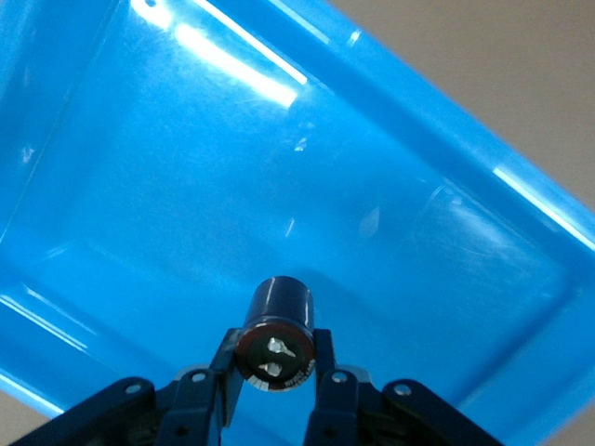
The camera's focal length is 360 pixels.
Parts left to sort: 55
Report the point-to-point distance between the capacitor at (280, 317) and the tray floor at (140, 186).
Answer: about 11 centimetres
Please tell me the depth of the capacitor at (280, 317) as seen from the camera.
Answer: about 14 centimetres
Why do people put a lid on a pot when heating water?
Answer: A lid keeps the heat in, so the water boils sooner.
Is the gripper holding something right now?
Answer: Yes, it is.
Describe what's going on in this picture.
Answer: A black two-fingered gripper has a dark cylindrical part between its fingers, with two metal terminals on the end facing the camera. Behind it is a shiny blue tray with nothing else in it, resting on a plain tan surface. Bright light reflects off parts of the tray.
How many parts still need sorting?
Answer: There are 55 parts left to sort.
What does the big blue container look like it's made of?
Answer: It looks like it's made of smooth, shiny plastic.
